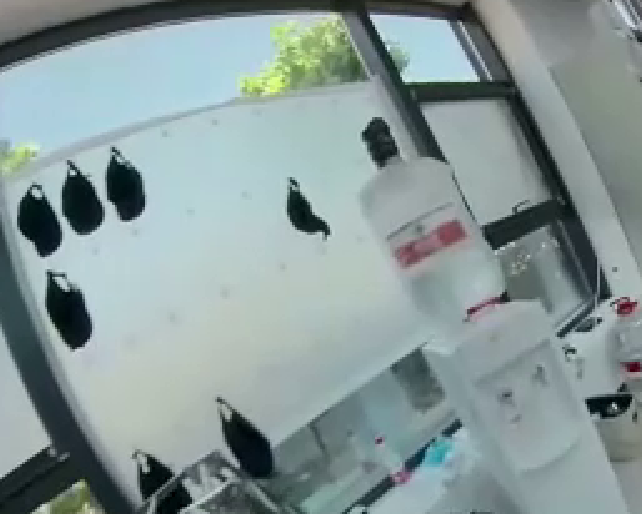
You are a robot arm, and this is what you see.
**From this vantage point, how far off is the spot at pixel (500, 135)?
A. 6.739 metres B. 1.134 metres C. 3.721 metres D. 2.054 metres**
D. 2.054 metres

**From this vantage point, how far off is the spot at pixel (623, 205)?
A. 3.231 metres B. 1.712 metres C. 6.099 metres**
B. 1.712 metres

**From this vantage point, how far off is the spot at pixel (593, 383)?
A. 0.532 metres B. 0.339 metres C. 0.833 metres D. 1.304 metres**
D. 1.304 metres

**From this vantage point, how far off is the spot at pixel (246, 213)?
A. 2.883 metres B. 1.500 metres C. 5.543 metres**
B. 1.500 metres

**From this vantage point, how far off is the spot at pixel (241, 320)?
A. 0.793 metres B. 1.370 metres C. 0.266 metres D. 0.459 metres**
B. 1.370 metres

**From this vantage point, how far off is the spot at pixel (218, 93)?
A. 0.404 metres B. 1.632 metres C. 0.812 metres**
B. 1.632 metres

